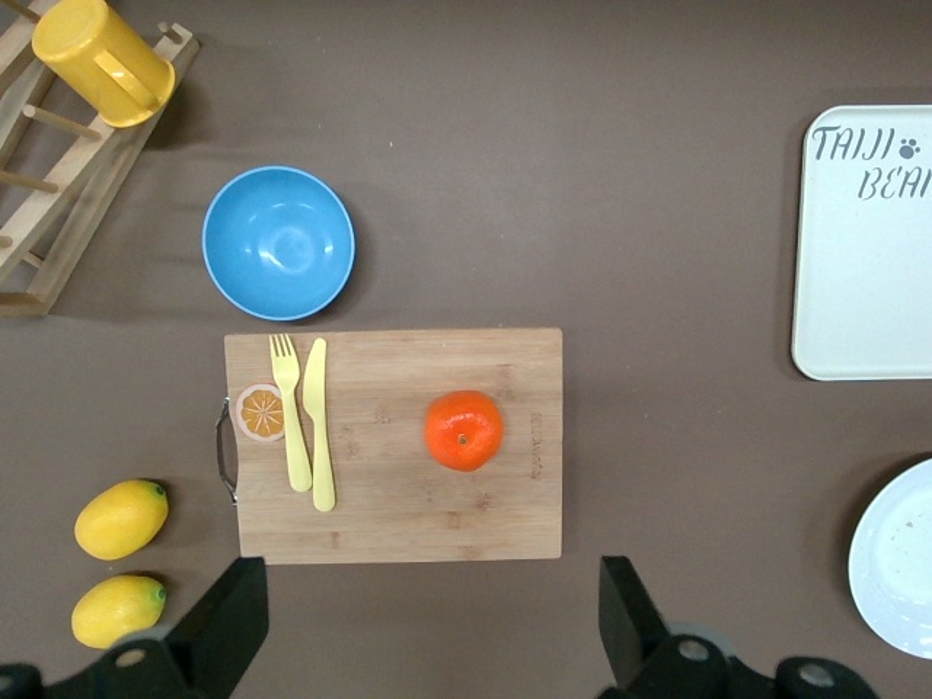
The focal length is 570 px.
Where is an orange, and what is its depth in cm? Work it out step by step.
Pixel: (463, 428)
Edges: (463, 391), (463, 471)
Span in the image = 471 - 391 = 80 px
Real span ≈ 7.2 cm
Depth = focal length * real span / span in the image = 570 * 7.2 / 80 = 51.3 cm
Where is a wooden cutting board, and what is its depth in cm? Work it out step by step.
Pixel: (405, 508)
Edges: (238, 449), (561, 443)
Span in the image = sqrt((561 - 238)^2 + (449 - 443)^2) = 323 px
Real span ≈ 32.2 cm
Depth = focal length * real span / span in the image = 570 * 32.2 / 323 = 56.8 cm
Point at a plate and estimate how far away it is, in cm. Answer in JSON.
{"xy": [891, 545], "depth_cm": 58.5}
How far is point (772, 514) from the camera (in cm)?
59.0
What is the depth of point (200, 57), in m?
0.527
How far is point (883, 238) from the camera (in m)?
0.555
